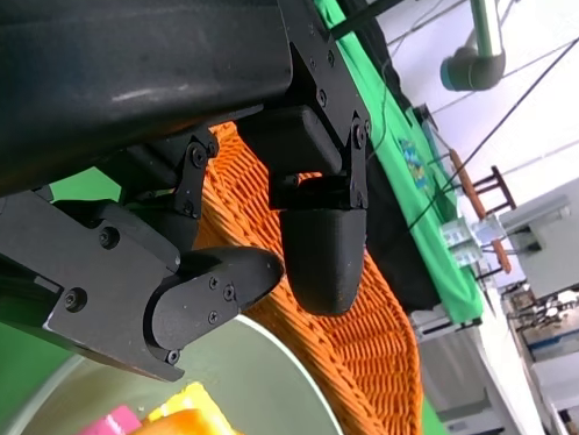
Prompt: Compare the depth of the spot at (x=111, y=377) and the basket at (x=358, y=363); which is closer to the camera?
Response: The spot at (x=111, y=377)

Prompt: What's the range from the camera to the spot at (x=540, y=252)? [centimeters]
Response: 131.3 centimeters

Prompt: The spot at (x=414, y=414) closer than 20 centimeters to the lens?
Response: No

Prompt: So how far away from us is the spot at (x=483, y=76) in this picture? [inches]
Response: 52.9 inches

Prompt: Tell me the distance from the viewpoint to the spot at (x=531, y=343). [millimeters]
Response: 5028 millimeters

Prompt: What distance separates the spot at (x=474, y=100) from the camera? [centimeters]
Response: 182.9 centimeters

